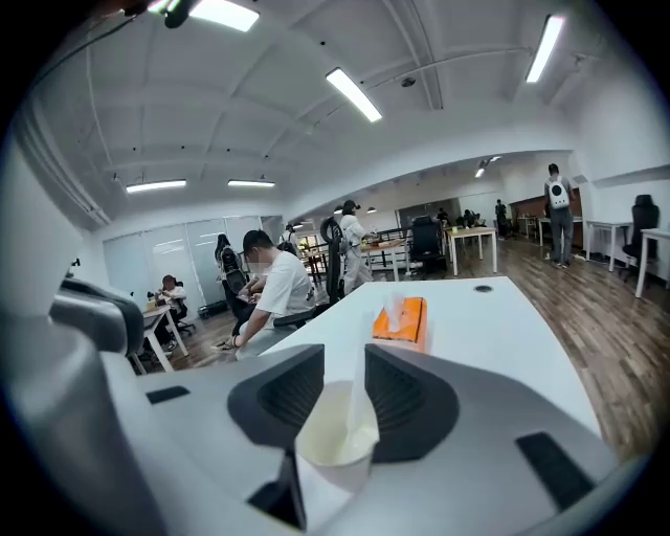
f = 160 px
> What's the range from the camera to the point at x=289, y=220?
about 5.19 m
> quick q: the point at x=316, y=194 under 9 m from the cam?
yes
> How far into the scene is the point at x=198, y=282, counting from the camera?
about 3.20 m
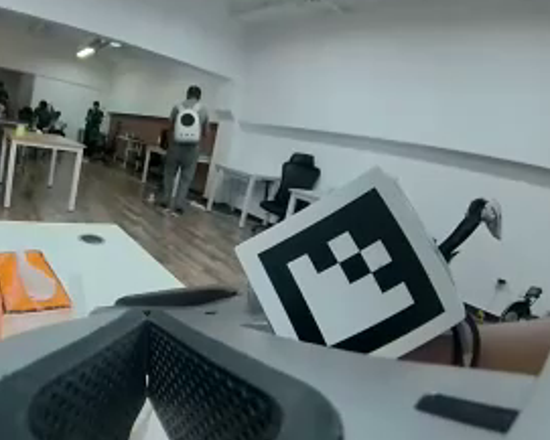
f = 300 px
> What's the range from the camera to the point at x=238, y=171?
about 4.32 m
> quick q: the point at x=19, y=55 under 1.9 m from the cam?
no
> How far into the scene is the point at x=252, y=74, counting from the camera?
about 4.62 m
